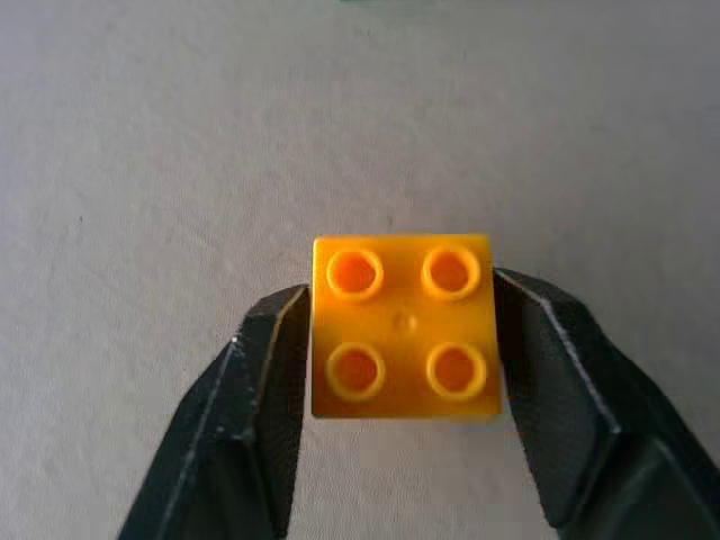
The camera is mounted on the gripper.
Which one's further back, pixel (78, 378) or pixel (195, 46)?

pixel (195, 46)

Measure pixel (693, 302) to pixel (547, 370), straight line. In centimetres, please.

7.0

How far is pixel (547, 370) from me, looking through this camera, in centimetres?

7.3

